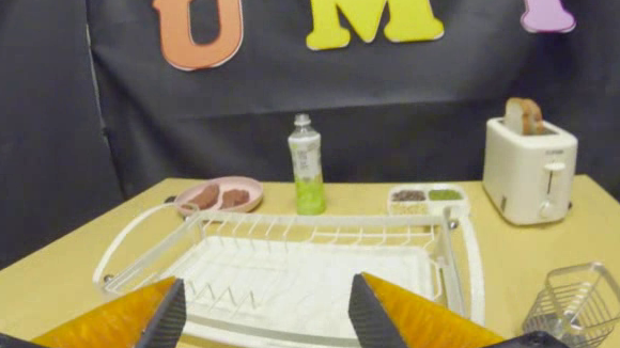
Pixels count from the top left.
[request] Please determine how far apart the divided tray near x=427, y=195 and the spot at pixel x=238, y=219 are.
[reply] Approximately 387 mm.
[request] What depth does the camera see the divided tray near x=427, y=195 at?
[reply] Around 691 mm.
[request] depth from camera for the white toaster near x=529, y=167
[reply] Estimated at 477 mm.
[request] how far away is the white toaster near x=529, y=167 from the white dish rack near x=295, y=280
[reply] It comes to 414 mm.
